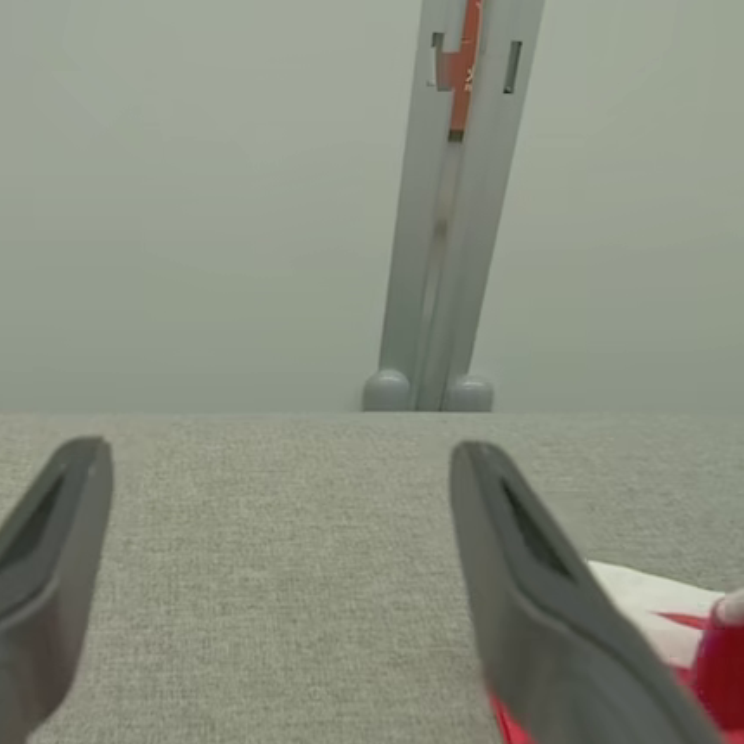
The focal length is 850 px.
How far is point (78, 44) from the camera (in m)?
0.564
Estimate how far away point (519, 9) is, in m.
0.566
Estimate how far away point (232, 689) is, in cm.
23.6
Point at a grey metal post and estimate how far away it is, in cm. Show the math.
Position in the image: (454, 175)
Edge pixels: (408, 110), (520, 126)
Size in pixels = sqrt((520 - 408)^2 + (126 - 110)^2) = 113 px
True size: about 8.0 cm
Distance = focal length * true size / size in pixels = 850 * 8.0 / 113 = 60.2 cm
